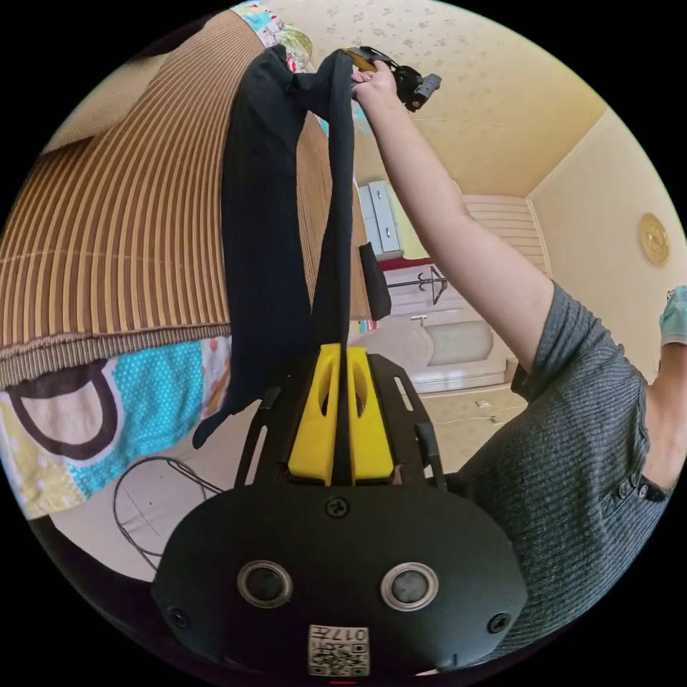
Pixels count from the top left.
The depth at the black pants located at <265, 236> is 21 cm.
The depth at the surface at <435, 361> is 252 cm.
The segment joining the surface at <385, 515> and the black pants located at <265, 236> has a length of 26 cm.
The camera is separated from the surface at <436, 383> by 259 cm.
The camera sees the surface at <263, 517> at a depth of 4 cm.
The distance from the camera to the surface at <385, 515> is 4 cm.
